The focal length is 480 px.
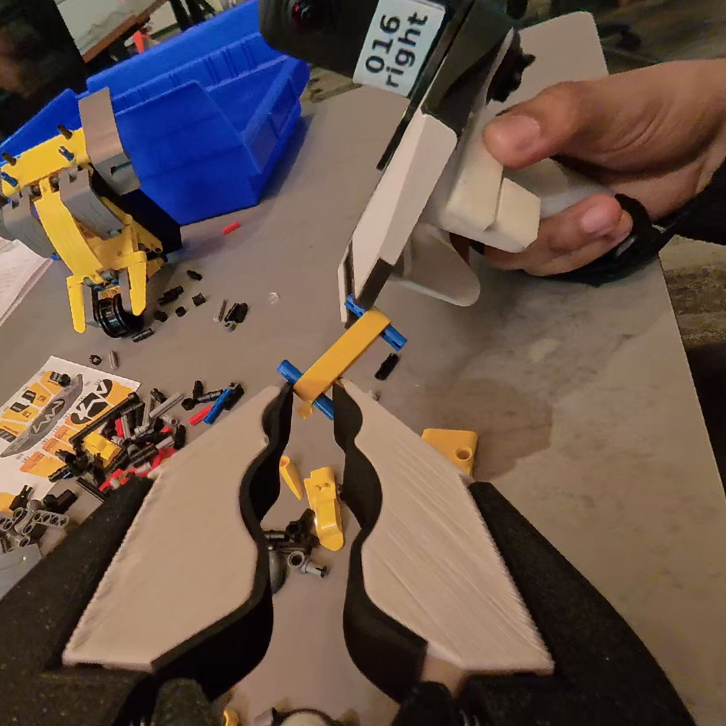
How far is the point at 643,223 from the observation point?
0.788 feet

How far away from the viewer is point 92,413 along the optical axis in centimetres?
30.4

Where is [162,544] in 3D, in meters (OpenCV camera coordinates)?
(-0.034, 0.031, 0.074)

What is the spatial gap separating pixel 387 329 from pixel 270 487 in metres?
0.076

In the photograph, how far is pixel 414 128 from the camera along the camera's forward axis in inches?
6.79

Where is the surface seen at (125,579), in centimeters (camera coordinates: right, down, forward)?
(-3.7, 3.4, 6.6)

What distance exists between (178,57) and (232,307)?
38.0 centimetres

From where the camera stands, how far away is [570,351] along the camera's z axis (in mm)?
230

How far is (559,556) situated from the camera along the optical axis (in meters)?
0.080

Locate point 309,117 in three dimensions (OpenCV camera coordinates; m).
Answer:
(-0.065, -0.254, 0.559)

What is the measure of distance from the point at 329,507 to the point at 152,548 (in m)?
0.129

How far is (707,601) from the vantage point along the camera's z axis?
146 mm

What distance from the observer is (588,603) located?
0.071 m

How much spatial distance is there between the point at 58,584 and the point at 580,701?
2.96 inches

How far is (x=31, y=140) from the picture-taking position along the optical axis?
1.748 ft

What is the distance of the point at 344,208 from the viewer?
393mm
